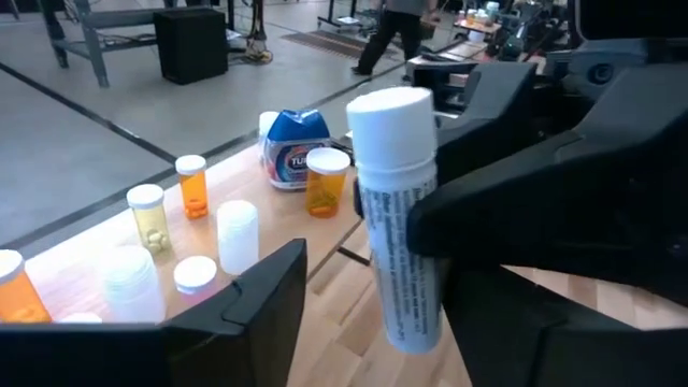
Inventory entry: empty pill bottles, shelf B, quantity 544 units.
is the spot at [302, 137] further away than 25 cm from cam
Answer yes or no.
Answer: yes
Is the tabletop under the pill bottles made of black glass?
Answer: No, it looks like light wood.
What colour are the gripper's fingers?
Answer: The gripper's fingers are black.
Is it the case that the spot at [44, 315] is closer to the camera than the point at pixel [291, 148]? Answer yes or no.
Answer: yes
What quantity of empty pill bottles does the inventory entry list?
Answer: 544 units
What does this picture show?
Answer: Black robotic gripper fingers are near a white tube-shaped container with printed text, with a table of pill bottles and other containers behind it in a workshop-like room.
Which sits further from the lens, the spot at [36, 61] or the spot at [226, 143]?
Answer: the spot at [36, 61]
What's the straight distance from the spot at [36, 61] over to the spot at [249, 297]?
Answer: 415.0 cm
